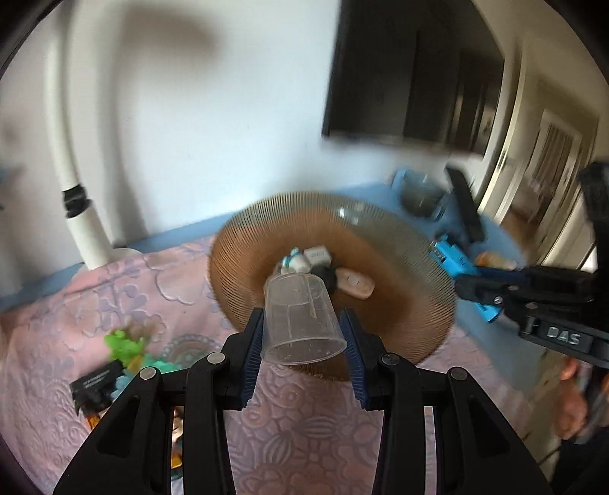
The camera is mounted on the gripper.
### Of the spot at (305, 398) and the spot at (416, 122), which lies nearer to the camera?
spot at (305, 398)

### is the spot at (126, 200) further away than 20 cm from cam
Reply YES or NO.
YES

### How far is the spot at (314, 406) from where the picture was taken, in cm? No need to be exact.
18

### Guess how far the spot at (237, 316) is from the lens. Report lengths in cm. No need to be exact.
19

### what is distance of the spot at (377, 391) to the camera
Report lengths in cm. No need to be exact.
6

